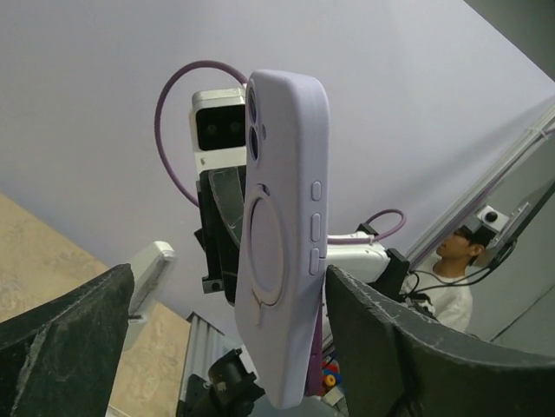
Please estimate how far the lilac phone case at <278, 252> lies from the surface at <337, 245>.
377 millimetres.
Quick one: depth of the surface at <377, 182>?
852 millimetres.
If you stretched a string from the surface at <179, 266> straight to the surface at <408, 345>, how long would it be?
822 millimetres.
What distance is the lilac phone case at <278, 252> from the camera at?
146 millimetres.
Which one is less deep in the scene, the surface at <179, 266> or the surface at <408, 345>?
The surface at <408, 345>.
the depth at the surface at <426, 250>?
878 millimetres.
Depth-wise, which is further back, the surface at <337, 245> or the surface at <532, 339>?
The surface at <532, 339>.
The surface at <545, 279> is how far from the camera?
2859 millimetres.
